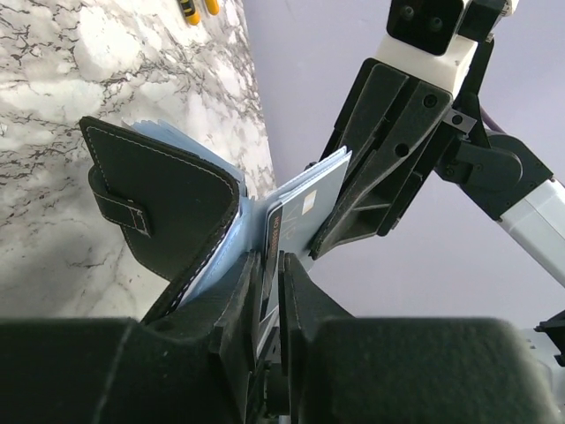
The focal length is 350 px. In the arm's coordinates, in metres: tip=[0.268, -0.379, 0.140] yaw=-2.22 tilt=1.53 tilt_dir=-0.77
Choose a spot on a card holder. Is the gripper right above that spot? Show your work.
Card holder: pixel (173, 202)
Where the gripper would land: (40, 288)
Gap right in the picture ≈ -0.026 m (as if seen from straight overhead; perspective puts the point's pixel right of the landing spot)
Gap up in the picture ≈ 0.019 m
Picture right, in the arm's axes = (cos(yaw), sin(yaw)) = (cos(-2.22), sin(-2.22)) = (-0.605, -0.797)
Picture up, in the arm's axes = (-sin(yaw), cos(yaw)) = (0.797, -0.605)
Move = gap right × picture right + gap up × picture up = -0.026 × (-0.605, -0.797) + 0.019 × (0.797, -0.605) = (0.031, 0.009) m
Goal = tip + move = (0.268, -0.379) + (0.031, 0.009) = (0.299, -0.370) m
Length of the move = √(0.031² + 0.009²) = 0.032 m
Lined up (within 0.02 m)? 0.032 ≥ 0.02, so no
